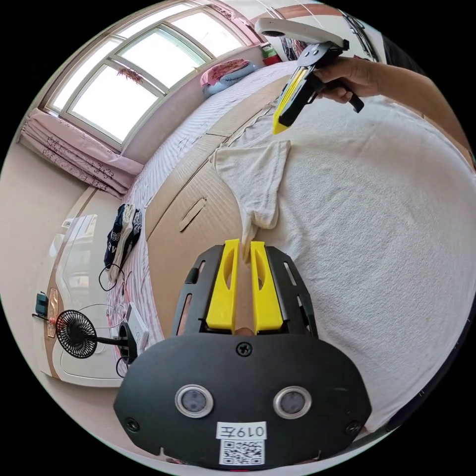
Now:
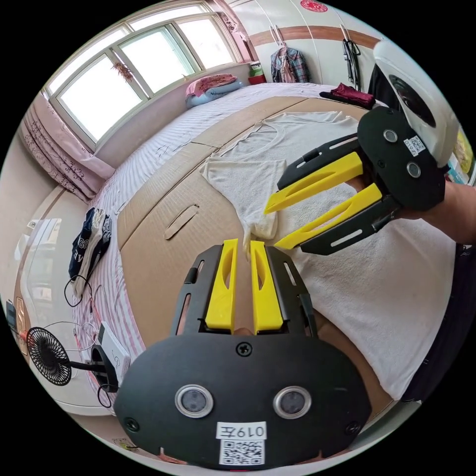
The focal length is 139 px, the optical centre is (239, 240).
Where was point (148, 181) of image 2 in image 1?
[170, 175]
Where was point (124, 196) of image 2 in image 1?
[151, 190]
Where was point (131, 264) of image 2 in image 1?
[154, 253]
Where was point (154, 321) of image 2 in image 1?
[167, 302]
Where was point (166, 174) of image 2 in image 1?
[183, 168]
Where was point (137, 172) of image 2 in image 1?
[161, 167]
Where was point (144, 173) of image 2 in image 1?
[167, 167]
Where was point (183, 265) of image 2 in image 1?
[191, 255]
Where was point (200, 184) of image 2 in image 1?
[210, 176]
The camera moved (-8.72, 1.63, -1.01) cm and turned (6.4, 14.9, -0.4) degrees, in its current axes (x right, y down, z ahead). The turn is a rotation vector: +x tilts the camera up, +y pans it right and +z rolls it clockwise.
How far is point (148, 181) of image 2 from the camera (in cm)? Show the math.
In image 1: (170, 175)
Lens distortion: too large to triangulate
Estimated depth: about 65.0 cm
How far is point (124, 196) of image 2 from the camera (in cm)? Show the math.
In image 1: (151, 190)
Lens distortion: too large to triangulate
Estimated depth: about 80.0 cm
